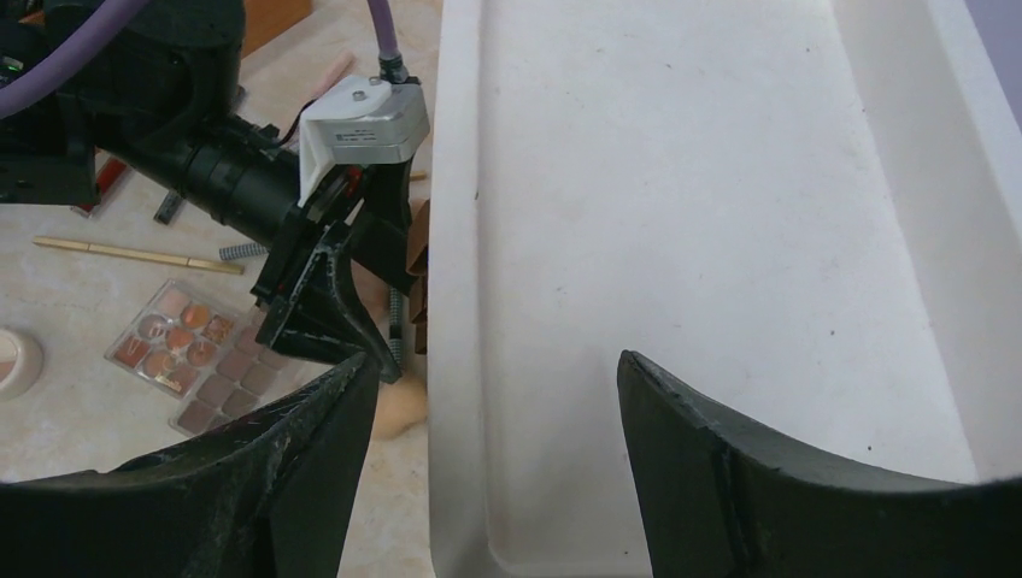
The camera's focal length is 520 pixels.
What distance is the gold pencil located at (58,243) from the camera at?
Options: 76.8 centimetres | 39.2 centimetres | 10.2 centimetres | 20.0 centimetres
39.2 centimetres
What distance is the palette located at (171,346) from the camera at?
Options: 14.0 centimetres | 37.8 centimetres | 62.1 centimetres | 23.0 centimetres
37.8 centimetres
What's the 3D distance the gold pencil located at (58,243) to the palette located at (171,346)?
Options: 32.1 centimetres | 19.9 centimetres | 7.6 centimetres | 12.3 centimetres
12.3 centimetres
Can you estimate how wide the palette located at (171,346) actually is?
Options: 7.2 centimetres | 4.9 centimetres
7.2 centimetres
